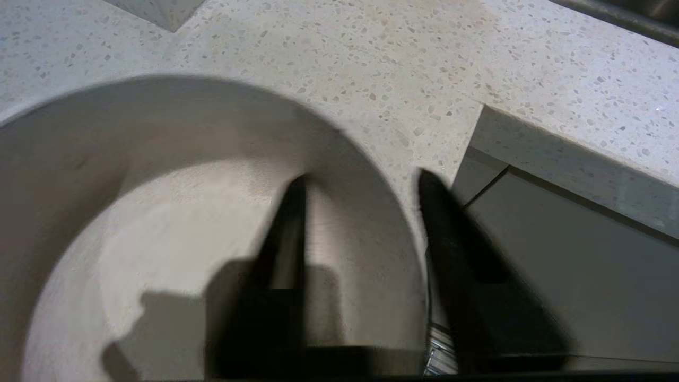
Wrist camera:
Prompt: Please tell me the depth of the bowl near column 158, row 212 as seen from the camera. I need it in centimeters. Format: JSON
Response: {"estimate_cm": 15.6}

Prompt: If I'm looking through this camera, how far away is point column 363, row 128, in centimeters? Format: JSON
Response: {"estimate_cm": 17.5}

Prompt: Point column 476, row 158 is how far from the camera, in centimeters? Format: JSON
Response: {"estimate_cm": 24.8}

